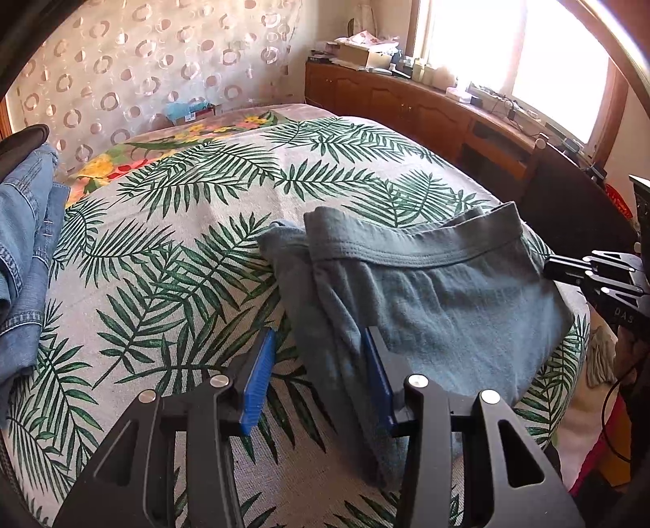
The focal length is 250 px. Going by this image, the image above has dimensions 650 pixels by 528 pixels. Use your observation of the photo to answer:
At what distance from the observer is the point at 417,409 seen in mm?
66

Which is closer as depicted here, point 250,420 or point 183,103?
point 250,420

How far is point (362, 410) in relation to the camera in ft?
0.322

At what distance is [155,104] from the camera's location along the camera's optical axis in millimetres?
1191

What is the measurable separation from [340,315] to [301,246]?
4.4 centimetres

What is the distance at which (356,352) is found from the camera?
0.108m

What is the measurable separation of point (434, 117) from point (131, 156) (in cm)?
147.6

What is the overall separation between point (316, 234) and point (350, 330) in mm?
51

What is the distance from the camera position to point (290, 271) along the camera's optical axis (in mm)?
133

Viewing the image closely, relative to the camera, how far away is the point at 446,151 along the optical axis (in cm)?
106.6

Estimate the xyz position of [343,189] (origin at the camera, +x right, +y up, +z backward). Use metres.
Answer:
(0.024, 0.079, -0.226)

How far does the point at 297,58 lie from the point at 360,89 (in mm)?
704

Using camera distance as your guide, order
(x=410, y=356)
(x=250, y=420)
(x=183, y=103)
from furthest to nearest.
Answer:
(x=183, y=103) → (x=410, y=356) → (x=250, y=420)

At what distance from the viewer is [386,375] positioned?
0.081 metres

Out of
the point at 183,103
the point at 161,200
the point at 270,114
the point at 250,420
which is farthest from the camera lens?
the point at 183,103

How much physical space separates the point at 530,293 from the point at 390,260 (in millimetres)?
129

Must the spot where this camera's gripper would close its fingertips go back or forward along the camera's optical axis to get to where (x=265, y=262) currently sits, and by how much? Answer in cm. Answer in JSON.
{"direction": "forward", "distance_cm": 3.7}

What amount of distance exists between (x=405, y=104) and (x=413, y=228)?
136.9cm

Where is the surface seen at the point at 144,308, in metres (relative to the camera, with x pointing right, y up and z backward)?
(-0.114, -0.023, -0.136)

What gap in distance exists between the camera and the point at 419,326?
12.4 centimetres

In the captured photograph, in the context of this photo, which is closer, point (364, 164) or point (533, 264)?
point (533, 264)

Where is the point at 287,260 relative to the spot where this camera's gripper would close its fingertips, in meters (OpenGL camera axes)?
(-0.017, 0.042, -0.004)

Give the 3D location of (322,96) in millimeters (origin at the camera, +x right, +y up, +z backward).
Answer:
(29, 1393, -1605)

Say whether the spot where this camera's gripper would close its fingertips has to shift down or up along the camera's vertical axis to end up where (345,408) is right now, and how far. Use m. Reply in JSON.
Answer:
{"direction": "down", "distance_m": 0.027}

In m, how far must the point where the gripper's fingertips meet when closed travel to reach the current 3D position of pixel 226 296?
0.063

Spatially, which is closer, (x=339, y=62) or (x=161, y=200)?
(x=161, y=200)

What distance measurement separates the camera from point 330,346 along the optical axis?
0.113 metres
